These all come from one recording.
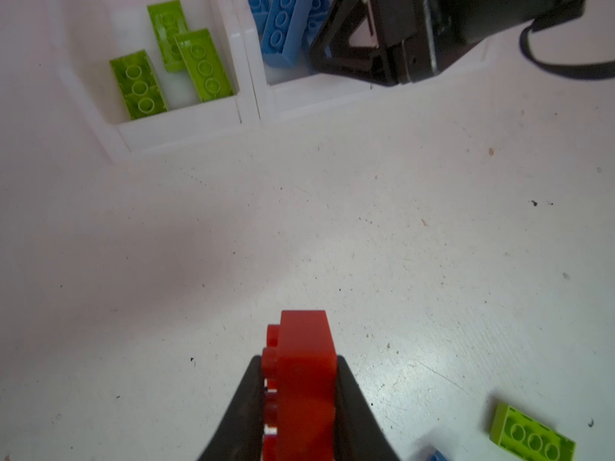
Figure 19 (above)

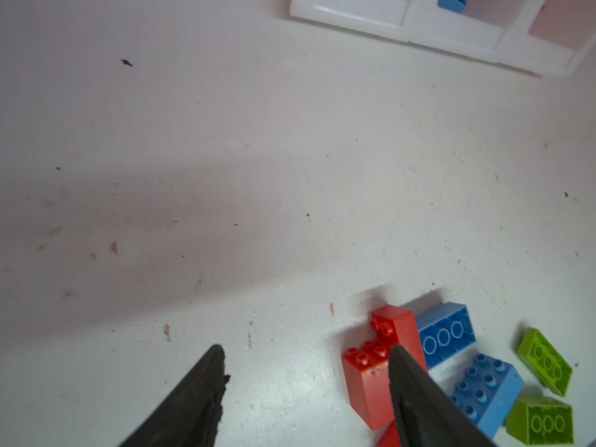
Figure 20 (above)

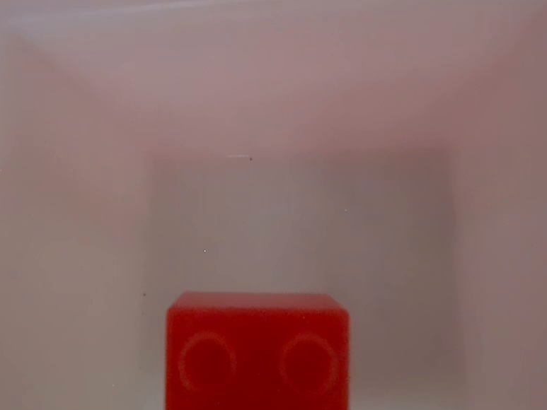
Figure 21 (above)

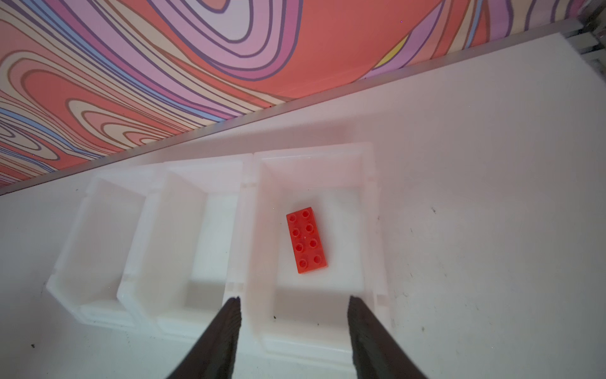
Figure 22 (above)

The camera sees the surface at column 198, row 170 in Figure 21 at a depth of 6 in.
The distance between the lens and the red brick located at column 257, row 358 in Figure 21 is 3 in.
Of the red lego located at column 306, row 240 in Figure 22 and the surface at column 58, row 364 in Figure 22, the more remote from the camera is the surface at column 58, row 364 in Figure 22.
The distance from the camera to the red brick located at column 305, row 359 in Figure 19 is 3 in.
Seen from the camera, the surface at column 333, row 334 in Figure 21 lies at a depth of 3 in.
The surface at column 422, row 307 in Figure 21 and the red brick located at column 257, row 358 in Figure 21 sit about 3 in from each other.
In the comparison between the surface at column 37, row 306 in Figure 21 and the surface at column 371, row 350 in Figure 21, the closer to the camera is the surface at column 37, row 306 in Figure 21.
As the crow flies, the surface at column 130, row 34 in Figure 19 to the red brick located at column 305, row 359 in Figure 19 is 13 in.
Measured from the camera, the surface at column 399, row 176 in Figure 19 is 10 in away.
